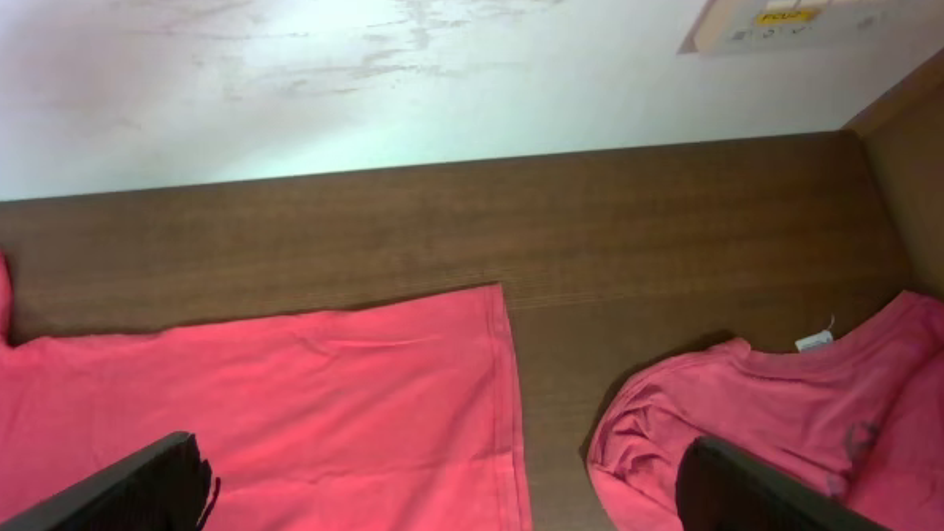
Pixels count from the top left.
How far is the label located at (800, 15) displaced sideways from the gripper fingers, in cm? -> 22.9 to the right
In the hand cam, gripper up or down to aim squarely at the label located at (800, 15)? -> up
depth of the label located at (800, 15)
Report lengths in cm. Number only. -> 32.7
